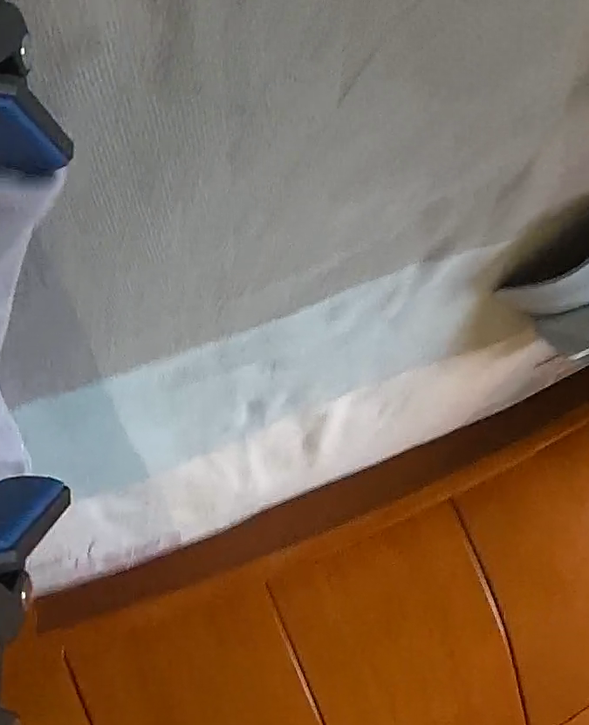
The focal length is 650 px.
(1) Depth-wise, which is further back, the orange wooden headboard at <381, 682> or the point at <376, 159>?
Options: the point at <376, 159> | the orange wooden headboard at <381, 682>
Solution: the orange wooden headboard at <381, 682>
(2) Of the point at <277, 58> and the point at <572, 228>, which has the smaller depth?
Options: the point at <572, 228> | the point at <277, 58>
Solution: the point at <277, 58>
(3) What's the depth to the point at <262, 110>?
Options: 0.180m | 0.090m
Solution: 0.180m
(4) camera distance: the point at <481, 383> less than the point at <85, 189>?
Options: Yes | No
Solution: No
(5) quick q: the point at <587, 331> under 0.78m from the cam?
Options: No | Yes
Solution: Yes
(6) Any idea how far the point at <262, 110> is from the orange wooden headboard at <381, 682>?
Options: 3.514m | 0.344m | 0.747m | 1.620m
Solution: 0.747m
